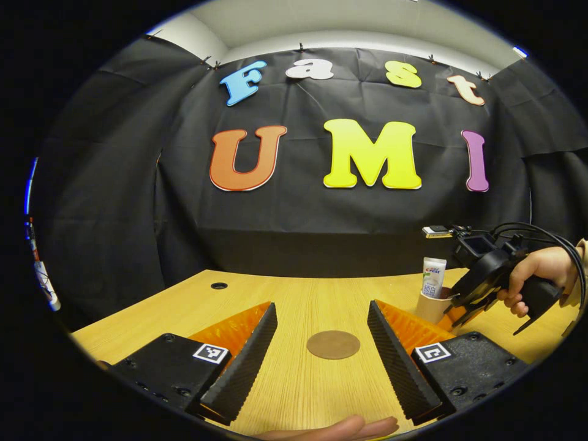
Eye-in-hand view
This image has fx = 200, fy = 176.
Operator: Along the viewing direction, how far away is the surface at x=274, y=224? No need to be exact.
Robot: 0.65 m
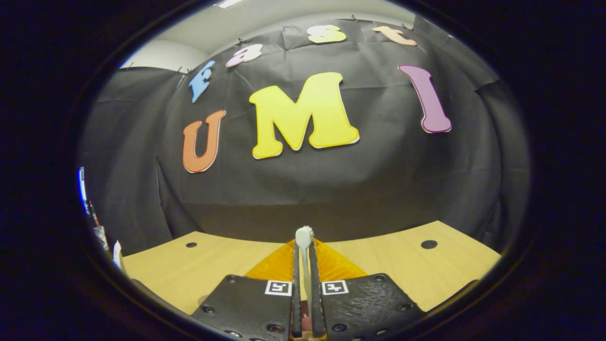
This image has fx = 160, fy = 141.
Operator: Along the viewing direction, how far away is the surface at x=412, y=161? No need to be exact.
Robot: 0.37 m
